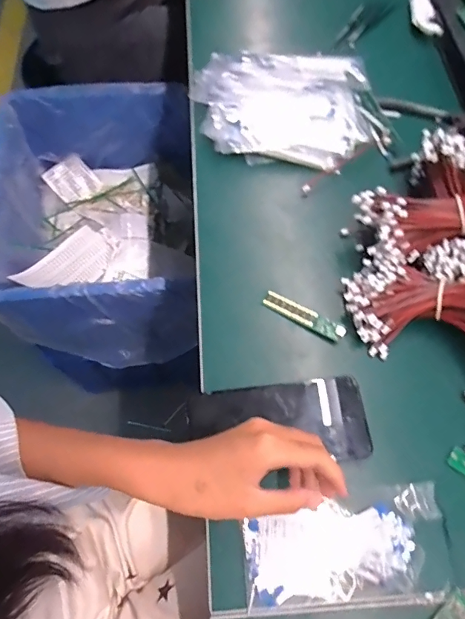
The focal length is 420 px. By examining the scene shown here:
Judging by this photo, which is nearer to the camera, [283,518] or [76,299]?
[283,518]

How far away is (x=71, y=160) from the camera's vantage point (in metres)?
0.817

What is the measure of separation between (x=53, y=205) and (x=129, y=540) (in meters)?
0.618

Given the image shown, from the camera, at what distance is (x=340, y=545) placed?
334 millimetres

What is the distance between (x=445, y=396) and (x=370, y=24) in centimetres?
52.0

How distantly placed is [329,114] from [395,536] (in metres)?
0.435

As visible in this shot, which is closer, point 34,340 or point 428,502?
point 428,502

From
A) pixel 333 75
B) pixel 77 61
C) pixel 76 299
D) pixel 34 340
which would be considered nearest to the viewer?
pixel 333 75

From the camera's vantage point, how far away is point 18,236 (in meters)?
0.660

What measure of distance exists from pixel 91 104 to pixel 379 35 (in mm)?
468

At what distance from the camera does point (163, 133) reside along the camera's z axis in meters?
0.804

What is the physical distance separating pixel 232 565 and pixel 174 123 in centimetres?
72.6

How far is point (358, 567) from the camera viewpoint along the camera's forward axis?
1.073 feet

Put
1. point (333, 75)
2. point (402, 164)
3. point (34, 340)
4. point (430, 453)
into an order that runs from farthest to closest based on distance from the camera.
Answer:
point (34, 340), point (333, 75), point (402, 164), point (430, 453)

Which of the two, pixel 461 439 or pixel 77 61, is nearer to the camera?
pixel 461 439

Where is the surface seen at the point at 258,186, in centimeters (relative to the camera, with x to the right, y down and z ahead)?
(3.1, -14.4, 49.0)

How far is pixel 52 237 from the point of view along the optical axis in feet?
2.588

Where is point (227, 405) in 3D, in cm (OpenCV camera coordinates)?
(-0.5, 8.6, 37.6)

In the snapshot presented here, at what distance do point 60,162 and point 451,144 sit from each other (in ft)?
2.258

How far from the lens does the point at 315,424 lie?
367 millimetres

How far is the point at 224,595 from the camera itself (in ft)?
1.055

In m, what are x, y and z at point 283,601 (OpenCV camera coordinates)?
(0.039, 0.221, 0.319)

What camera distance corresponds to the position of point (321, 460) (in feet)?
0.959
